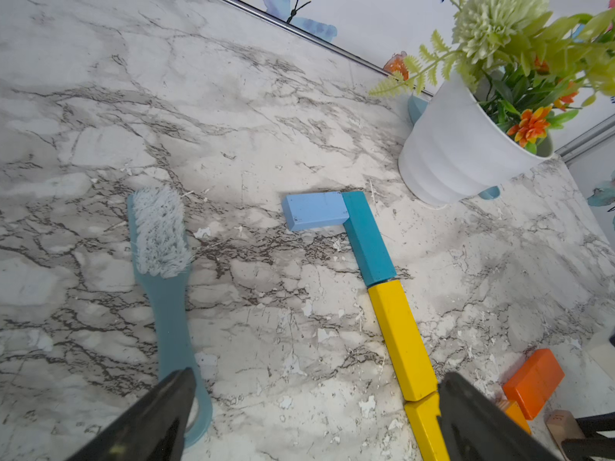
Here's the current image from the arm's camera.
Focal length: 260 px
I'm trying to tell which is farther from the camera, point column 451, row 333 or the pale-teal brush located at column 164, row 255. Return JSON.
Answer:
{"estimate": "point column 451, row 333"}
I need to know: is point column 118, row 31 over 100 millimeters from the camera? Return JSON.
Answer:
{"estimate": true}
When you look at this photo, can you tell me which of the two, point column 479, row 180 or point column 142, row 270, is positioned farther away from the camera that took it? Return JSON.
Answer:
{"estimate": "point column 479, row 180"}
How far does point column 177, row 169 lie from the point of view of this shot, in mm? Return JSON.
Answer:
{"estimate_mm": 223}
From point column 142, row 270, how far is the pale-teal brush located at column 164, row 255, in mm? Return JSON.
Answer:
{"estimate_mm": 16}
Looking at this photo, what's the depth of point column 122, row 312, in mm? Return JSON.
Answer:
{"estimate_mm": 169}
Could you estimate how far point column 264, row 104 is from the camera, in mm? Return JSON.
Answer:
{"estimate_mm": 295}
